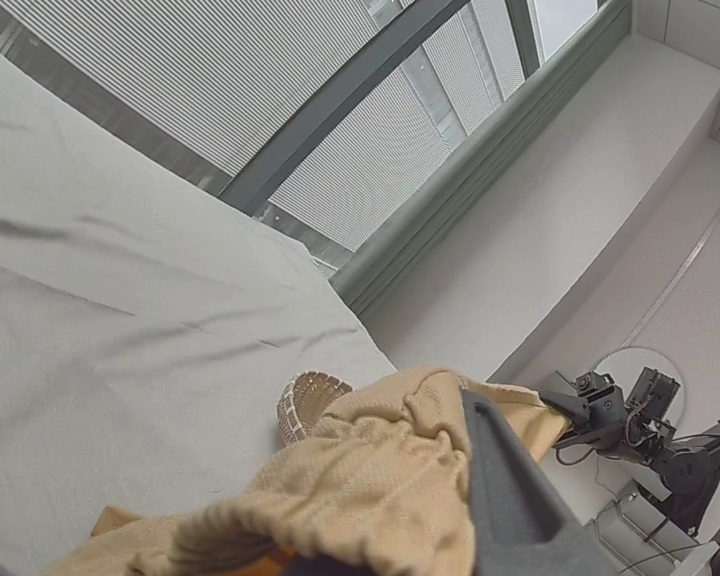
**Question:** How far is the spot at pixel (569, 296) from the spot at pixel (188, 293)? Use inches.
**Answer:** 76.3 in

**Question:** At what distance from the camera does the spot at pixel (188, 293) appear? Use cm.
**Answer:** 79.0 cm

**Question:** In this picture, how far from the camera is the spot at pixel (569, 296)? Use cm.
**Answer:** 200.0 cm

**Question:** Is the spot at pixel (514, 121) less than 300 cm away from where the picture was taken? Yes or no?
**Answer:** yes

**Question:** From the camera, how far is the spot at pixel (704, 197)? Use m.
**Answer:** 2.085 m

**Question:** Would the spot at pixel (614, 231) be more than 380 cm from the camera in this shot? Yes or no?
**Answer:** no

